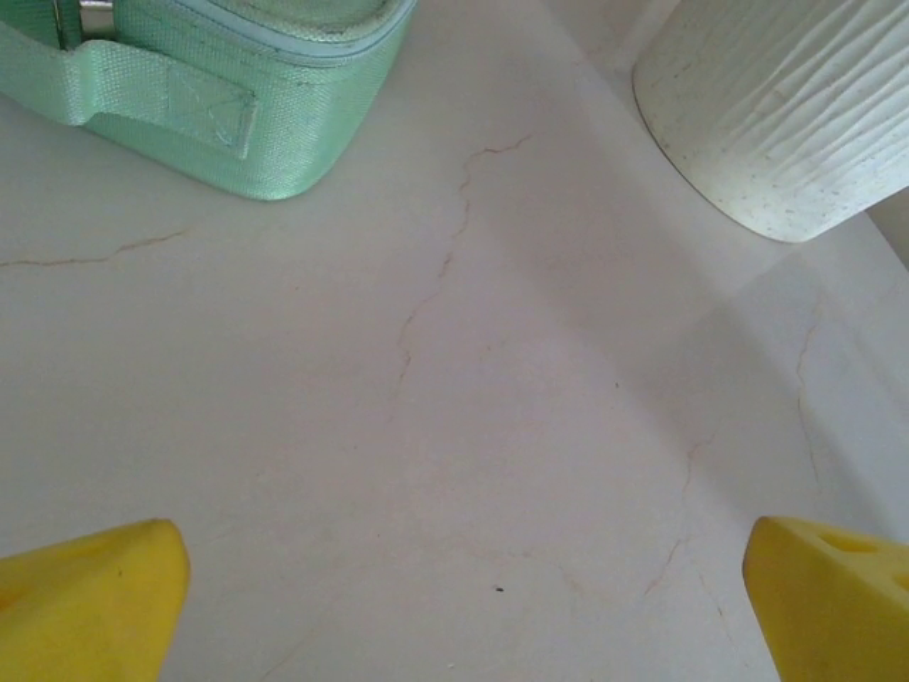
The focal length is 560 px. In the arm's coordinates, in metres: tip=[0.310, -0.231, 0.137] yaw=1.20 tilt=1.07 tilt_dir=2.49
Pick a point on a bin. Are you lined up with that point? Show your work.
Bin: at (781, 98)
Going straight down, the gripper lands at: (305, 616)
Error right in the picture ~ 0.244 m
Error up in the picture ~ 0.300 m
Picture right, in the arm's axes = (cos(yaw), sin(yaw)) = (cos(1.20), sin(1.20)) = (0.362, 0.932)
Picture up, in the arm's axes = (-sin(yaw), cos(yaw)) = (-0.932, 0.362)
Move = error right * picture right + error up * picture up = 0.244 * (0.362, 0.932) + 0.300 * (-0.932, 0.362) = (-0.191, 0.336) m
New position = tip + move = (0.310, -0.231) + (-0.191, 0.336) = (0.119, 0.105) m
Distance to move = sqrt((-0.191)**2 + 0.336**2) = 0.386 m
Lined up (within 0.02 m)? 0.386 >= 0.02, so no
